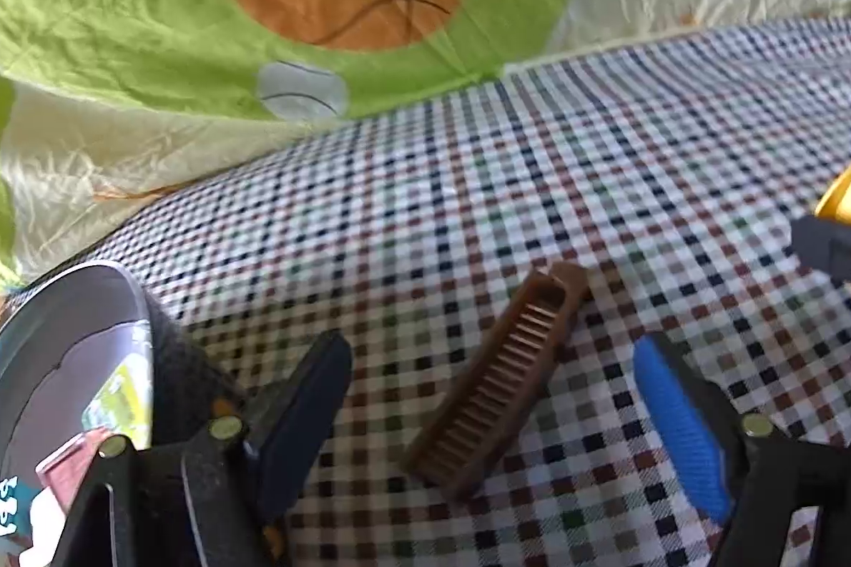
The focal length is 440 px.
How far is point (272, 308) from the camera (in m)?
0.200
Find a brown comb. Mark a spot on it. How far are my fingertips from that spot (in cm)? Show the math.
Where the fingertips would meet: pixel (490, 336), depth ≈ 13.1 cm
Brown comb: pixel (490, 400), depth ≈ 13.7 cm
Ahead = object depth - fingertip depth = 13.7 - 13.1 = 0.6 cm
Right of the fingertips ≈ 0.0 cm
Down from the fingertips ≈ 2.4 cm
Straight-line distance = sqrt(ahead^2 + right^2 + down^2) = sqrt(0.6^2 + 0.0^2 + 2.4^2) = 2.5 cm
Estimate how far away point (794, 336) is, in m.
0.138
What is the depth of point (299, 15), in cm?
24.3
